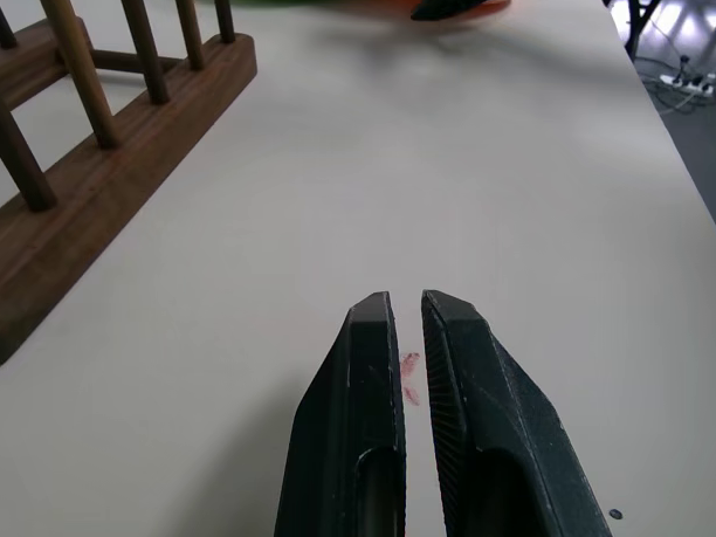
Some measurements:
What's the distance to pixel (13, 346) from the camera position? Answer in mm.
133 mm
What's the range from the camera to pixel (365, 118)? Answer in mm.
235 mm
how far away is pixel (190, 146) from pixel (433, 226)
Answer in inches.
4.6 in
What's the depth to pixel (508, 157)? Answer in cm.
21.5 cm
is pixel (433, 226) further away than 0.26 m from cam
no
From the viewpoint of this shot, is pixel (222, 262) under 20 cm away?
yes
